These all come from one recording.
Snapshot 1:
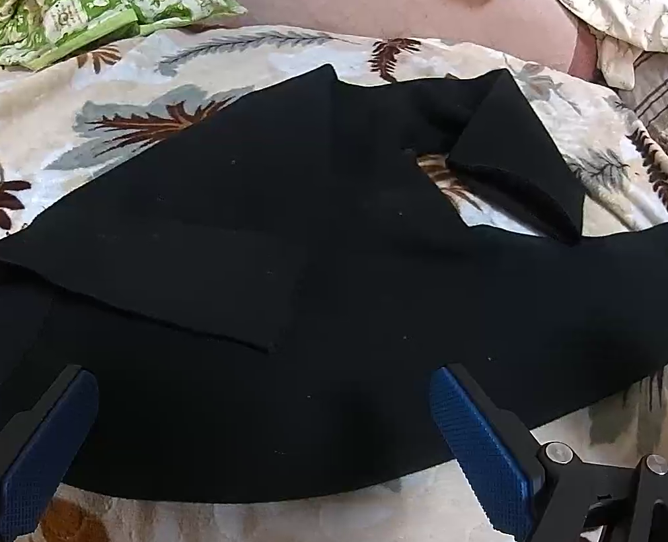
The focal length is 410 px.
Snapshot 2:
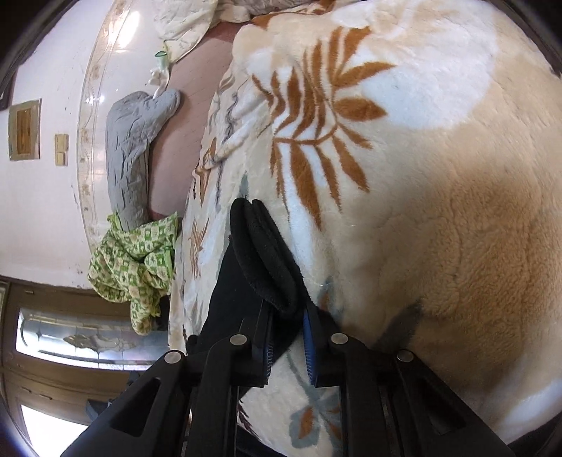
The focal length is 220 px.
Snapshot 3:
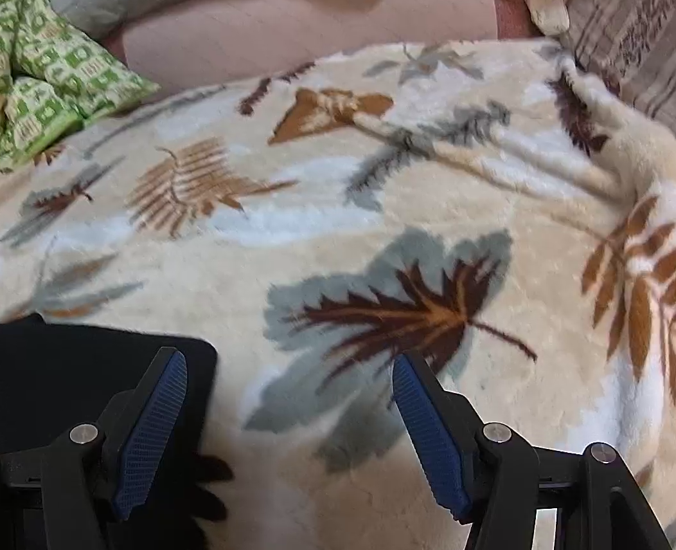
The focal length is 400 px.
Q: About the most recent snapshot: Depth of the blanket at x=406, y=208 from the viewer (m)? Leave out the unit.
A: 0.275
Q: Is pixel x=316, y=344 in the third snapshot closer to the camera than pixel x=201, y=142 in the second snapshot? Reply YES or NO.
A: YES
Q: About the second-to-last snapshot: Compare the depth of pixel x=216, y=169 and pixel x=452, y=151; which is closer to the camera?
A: pixel x=452, y=151
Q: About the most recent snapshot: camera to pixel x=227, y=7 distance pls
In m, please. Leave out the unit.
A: 0.516
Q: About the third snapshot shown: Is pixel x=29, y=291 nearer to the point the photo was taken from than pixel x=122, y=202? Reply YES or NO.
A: YES
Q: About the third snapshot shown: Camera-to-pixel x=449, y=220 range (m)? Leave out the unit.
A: 0.261
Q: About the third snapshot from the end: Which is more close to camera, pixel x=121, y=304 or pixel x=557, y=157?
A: pixel x=121, y=304
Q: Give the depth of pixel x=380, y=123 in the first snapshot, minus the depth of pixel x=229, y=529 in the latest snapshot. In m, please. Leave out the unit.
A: 0.141
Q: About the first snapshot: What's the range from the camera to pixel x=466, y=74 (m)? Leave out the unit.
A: 0.456
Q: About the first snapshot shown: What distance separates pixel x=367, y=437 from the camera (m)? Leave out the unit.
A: 0.161
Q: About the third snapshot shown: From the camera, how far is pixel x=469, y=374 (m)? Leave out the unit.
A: 0.182
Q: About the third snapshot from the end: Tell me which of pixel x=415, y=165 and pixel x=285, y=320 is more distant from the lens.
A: pixel x=415, y=165
